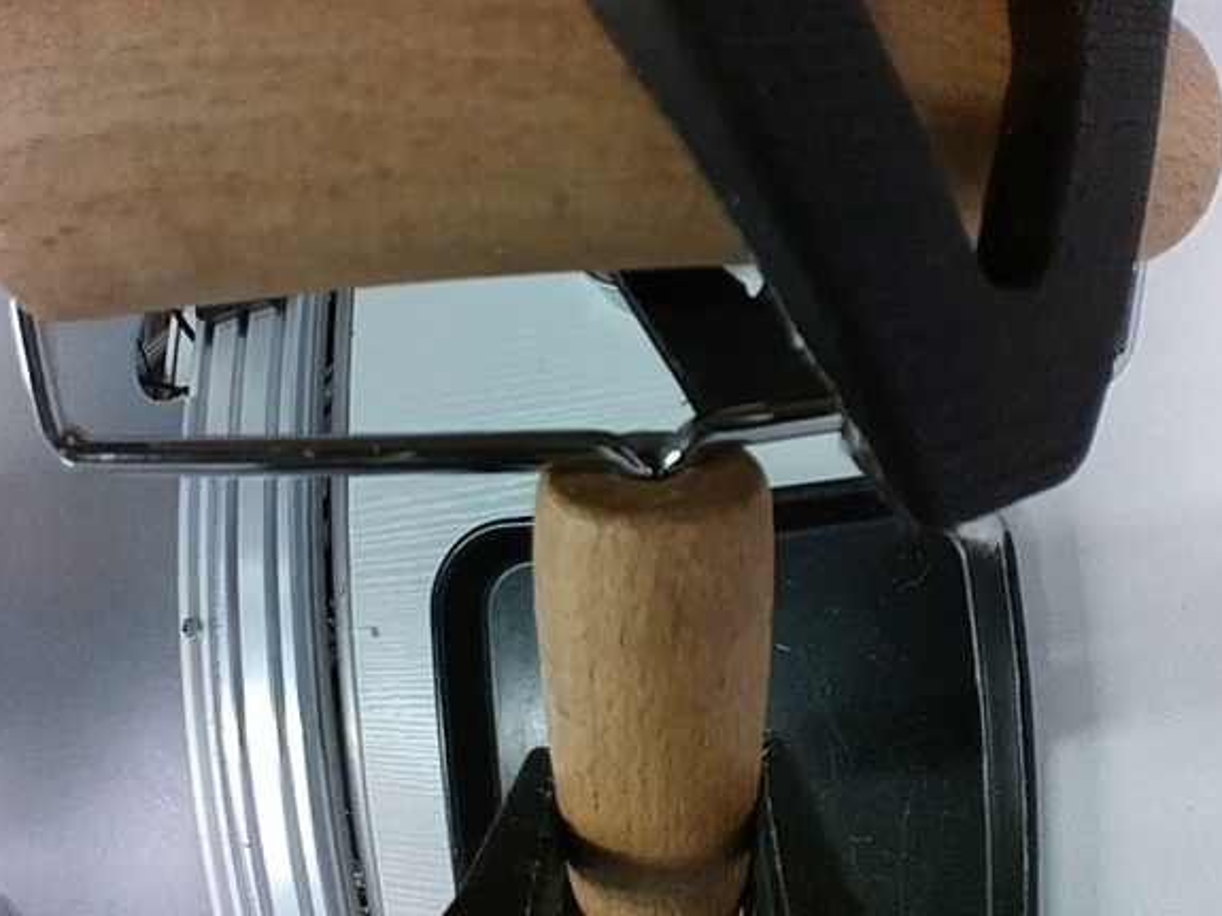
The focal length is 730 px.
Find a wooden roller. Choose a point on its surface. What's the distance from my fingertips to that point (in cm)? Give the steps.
Where the fingertips would meet: pixel (651, 779), depth ≈ 9.3 cm
Wooden roller: pixel (655, 570), depth ≈ 6.7 cm
Ahead = object depth - fingertip depth = 6.7 - 9.3 = -2.6 cm
Right of the fingertips ≈ 0.1 cm
Down from the fingertips ≈ -3.7 cm
Total distance = √(ahead² + right² + down²) = √((-2.6)² + 0.1² + (-3.7)²) = 4.5 cm
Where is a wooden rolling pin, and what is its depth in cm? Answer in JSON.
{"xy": [366, 92], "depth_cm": 4.3}
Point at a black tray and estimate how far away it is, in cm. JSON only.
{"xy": [900, 687], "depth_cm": 27.2}
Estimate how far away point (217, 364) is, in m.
0.379
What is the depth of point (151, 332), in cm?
40.6
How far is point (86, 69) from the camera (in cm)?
3.7
